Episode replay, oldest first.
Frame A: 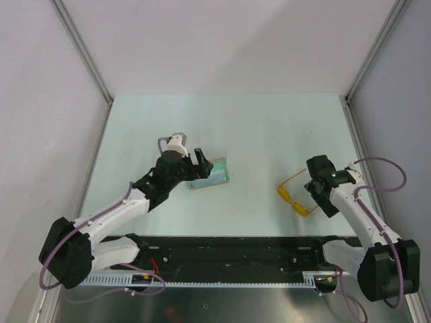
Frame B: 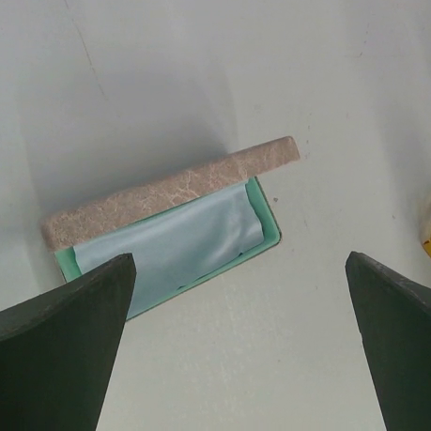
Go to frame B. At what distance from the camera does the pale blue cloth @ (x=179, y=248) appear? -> 276 mm
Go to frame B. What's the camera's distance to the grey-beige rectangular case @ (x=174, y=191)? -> 198 mm
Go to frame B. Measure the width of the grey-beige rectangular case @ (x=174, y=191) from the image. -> 17 mm
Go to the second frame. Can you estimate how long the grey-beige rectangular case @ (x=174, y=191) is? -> 155 mm
